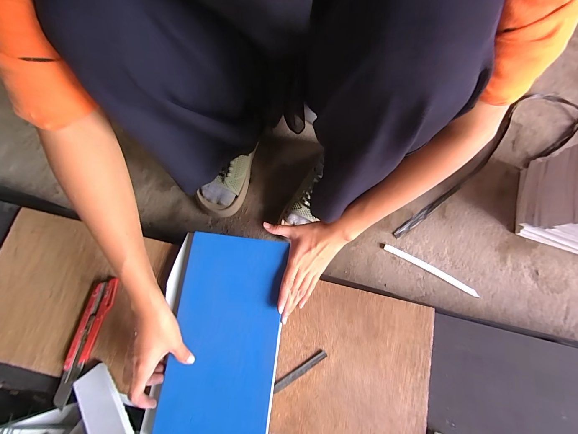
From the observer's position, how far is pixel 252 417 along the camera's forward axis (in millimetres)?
348

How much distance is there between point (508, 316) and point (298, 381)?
41.5 centimetres

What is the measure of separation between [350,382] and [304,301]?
0.436 feet

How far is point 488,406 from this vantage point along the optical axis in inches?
15.59

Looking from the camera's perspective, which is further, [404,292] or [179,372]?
[404,292]

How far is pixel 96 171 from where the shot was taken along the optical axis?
0.271 m

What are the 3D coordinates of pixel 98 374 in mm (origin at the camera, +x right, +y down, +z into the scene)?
(-274, 227, 374)

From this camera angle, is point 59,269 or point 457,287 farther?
point 457,287

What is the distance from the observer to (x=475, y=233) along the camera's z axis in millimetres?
534

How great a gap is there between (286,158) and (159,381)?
46.2 cm

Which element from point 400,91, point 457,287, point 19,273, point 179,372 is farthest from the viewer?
point 457,287

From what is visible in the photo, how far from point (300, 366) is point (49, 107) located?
42.4 cm

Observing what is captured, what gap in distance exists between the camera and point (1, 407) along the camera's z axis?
42.7 centimetres

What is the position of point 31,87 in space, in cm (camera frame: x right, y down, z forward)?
(-20.7, -10.4, 20.9)

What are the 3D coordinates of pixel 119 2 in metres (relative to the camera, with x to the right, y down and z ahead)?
(-0.109, -0.139, 0.167)

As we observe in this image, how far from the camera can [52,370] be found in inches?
15.08

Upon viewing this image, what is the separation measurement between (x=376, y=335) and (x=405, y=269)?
170mm

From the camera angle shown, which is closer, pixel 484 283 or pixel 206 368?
pixel 206 368

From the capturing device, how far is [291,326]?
40.5 cm

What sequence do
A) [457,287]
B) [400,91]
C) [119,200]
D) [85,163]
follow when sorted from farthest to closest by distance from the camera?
[457,287]
[119,200]
[85,163]
[400,91]

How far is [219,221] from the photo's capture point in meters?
0.532

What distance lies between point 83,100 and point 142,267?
0.583 feet

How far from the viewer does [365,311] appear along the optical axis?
0.411 metres
